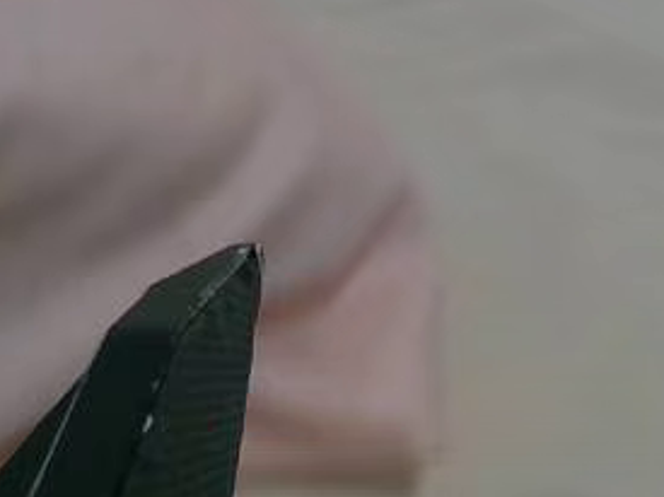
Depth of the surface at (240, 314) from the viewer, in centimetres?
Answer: 11 centimetres, roughly.
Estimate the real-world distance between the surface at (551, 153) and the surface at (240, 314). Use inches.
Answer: Just about 8 inches.
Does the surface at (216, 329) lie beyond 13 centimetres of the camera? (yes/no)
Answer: no
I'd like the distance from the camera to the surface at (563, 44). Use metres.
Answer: About 0.32 metres from the camera.
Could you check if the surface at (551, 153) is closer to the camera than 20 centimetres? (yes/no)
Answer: no
